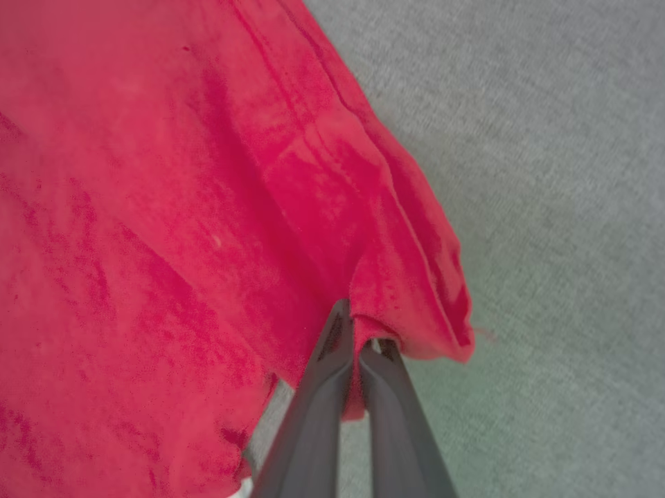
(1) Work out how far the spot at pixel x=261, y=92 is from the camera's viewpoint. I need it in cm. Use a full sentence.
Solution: The z-distance from the camera to the spot at pixel x=261, y=92 is 12.5 cm.
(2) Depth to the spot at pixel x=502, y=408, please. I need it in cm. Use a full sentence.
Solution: The spot at pixel x=502, y=408 lies at roughly 11.7 cm from the camera.
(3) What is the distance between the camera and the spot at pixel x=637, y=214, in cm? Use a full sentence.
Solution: Measured from the camera, the spot at pixel x=637, y=214 is 11.4 cm away.
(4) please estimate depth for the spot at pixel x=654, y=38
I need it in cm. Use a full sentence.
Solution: The distance from the camera to the spot at pixel x=654, y=38 is 11.8 cm.
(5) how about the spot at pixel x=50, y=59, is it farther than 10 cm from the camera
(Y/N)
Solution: Y.
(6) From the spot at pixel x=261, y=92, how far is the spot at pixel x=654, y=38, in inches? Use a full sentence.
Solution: A straight line from the spot at pixel x=261, y=92 to the spot at pixel x=654, y=38 would be 5.9 in long.
